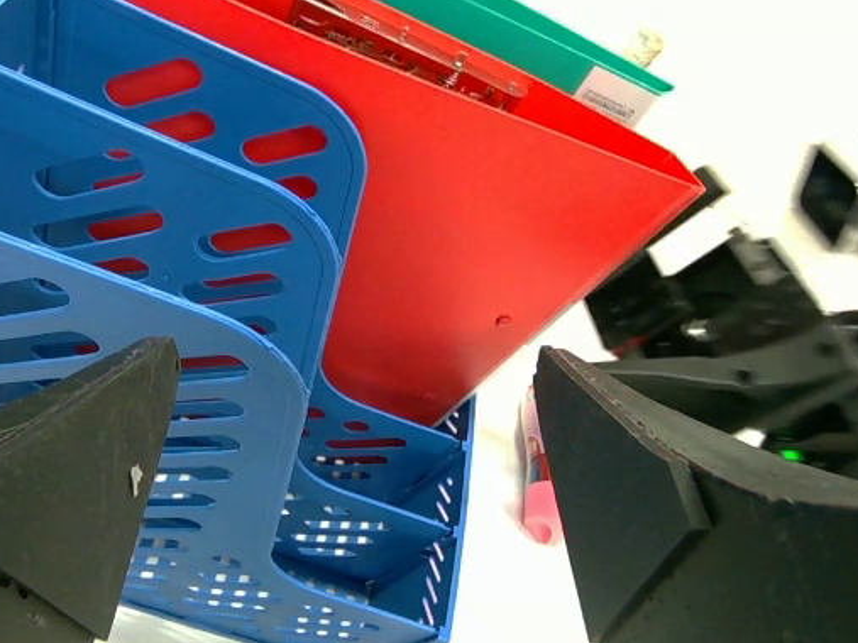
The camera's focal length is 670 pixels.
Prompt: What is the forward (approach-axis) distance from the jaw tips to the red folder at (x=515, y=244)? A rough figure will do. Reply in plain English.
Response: The gripper's remaining advance to be level with the red folder at (x=515, y=244) is 11 cm.

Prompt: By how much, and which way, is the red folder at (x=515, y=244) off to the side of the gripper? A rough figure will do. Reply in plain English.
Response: The sideways correction needed to align the end effector with the red folder at (x=515, y=244) is 6 cm to the right.

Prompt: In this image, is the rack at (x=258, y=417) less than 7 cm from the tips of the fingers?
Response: Yes

